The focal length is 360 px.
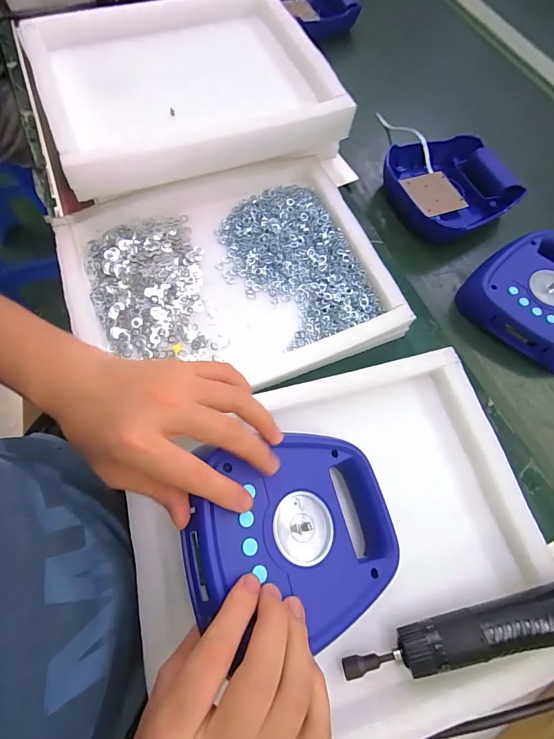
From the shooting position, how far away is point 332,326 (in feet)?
1.355

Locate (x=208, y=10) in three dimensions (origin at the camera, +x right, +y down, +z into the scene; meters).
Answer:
(-0.100, -0.522, 0.519)

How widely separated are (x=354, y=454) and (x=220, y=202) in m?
0.370

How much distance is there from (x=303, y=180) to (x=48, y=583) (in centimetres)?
52.3

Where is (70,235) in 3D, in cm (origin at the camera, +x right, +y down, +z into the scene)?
(-24.4, -15.8, 42.2)

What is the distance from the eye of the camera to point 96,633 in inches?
10.60

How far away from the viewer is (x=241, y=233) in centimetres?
45.9

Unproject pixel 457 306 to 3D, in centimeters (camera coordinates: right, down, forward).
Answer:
(23.9, -8.4, 47.3)

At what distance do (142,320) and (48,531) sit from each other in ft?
0.739

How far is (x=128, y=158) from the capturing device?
15.12 inches

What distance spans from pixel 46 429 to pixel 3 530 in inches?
11.81

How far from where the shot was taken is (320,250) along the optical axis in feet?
1.490

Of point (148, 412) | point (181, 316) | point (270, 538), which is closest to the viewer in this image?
point (148, 412)

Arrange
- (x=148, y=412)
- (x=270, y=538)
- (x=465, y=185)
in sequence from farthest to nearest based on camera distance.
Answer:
(x=465, y=185) → (x=270, y=538) → (x=148, y=412)

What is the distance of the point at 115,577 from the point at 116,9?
0.703 m

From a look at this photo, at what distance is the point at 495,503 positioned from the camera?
34.8 centimetres

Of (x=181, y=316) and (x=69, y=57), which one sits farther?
(x=69, y=57)

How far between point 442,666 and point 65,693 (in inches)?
10.68

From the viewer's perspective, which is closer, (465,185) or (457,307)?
(457,307)

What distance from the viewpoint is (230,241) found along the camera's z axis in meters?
0.458

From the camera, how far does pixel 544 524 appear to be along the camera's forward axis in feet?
1.194

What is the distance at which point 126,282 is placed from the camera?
42.5cm

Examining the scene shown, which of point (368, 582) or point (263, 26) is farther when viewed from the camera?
point (263, 26)
